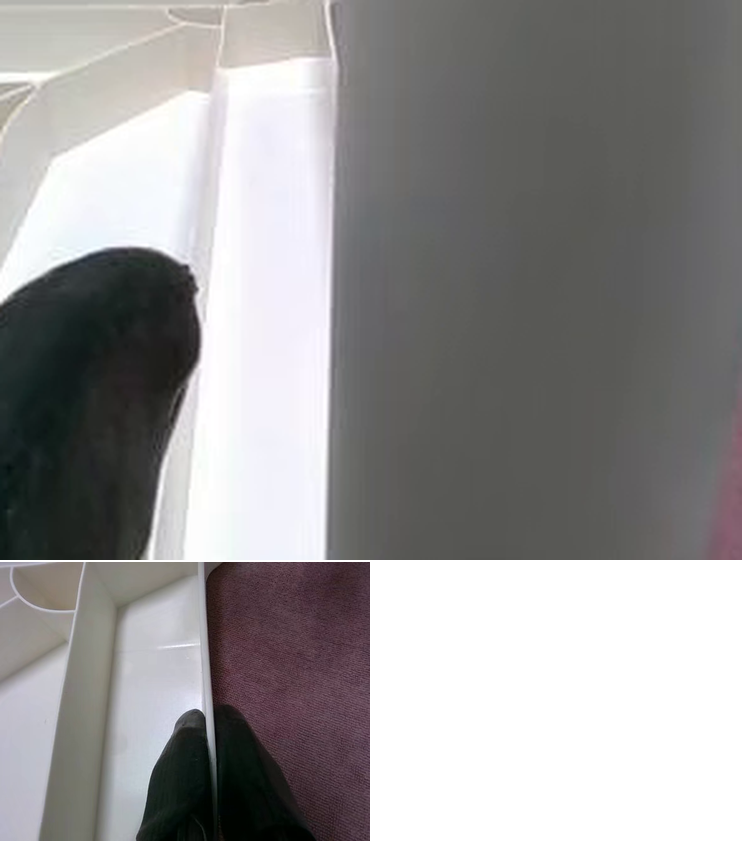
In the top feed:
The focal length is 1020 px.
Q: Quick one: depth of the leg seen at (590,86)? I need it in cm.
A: 6.7 centimeters.
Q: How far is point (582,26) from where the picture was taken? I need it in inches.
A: 2.6 inches.
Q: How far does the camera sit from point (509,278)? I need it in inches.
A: 3.0 inches.
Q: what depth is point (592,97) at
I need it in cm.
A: 6.8 centimeters.
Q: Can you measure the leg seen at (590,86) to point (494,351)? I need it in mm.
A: 22 millimeters.
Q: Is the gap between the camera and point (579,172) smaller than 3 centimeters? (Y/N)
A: N.
